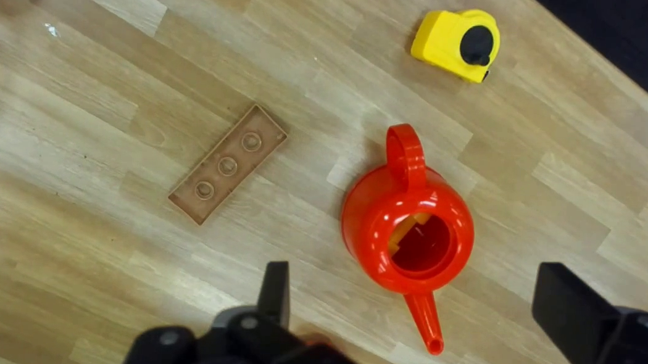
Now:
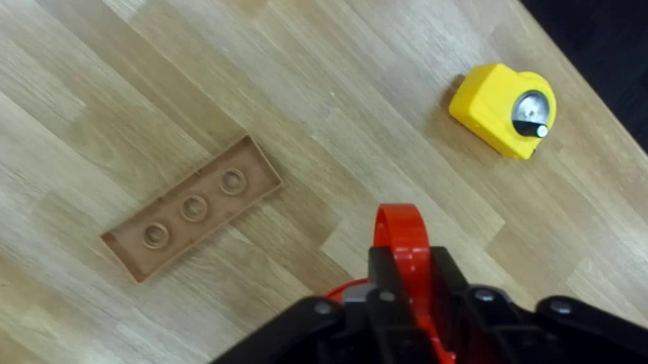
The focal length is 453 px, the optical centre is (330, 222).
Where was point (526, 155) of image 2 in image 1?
[478, 80]
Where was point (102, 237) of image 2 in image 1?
[169, 197]
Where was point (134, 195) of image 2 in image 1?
[184, 164]
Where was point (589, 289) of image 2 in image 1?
[554, 177]
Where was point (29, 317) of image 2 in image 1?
[135, 259]
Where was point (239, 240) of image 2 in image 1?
[264, 183]
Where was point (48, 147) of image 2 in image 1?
[119, 140]
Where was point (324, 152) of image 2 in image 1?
[316, 106]
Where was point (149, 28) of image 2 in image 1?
[167, 37]
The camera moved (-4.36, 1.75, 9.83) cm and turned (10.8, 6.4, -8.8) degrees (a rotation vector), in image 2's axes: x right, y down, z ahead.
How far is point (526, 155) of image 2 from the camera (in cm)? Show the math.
Match in image 1: (478, 80)
Lens distortion: small
Corrected for the turn = (478, 80) rotated by (-10.8, -6.4, 8.8) degrees = (432, 191)
Shift in x = 432 − 526 = -94 px
Pixels from centre = 432 − 330 = 102 px
Depth = (focal length × move right − pixels from centre × move ahead) ÷ shift = (453 × (-4.36) − 102 × 9.83) ÷ (-94) = (-1975.08 − 1002.66) ÷ (-94) = -2977.74 ÷ (-94) = 31.7 cm
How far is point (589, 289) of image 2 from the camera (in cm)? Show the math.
Match in image 1: (554, 177)
Lens distortion: small
Corrected for the turn = (554, 177) rotated by (-10.8, -6.4, 8.8) degrees = (493, 292)
Shift in x = 493 − 589 = -96 px
Pixels from centre = 493 − 330 = 163 px
Depth = (focal length × move right − pixels from centre × move ahead) ÷ shift = (453 × (-4.36) − 163 × 9.83) ÷ (-96) = (-1975.08 − 1602.29) ÷ (-96) = -3577.37 ÷ (-96) = 37.3 cm
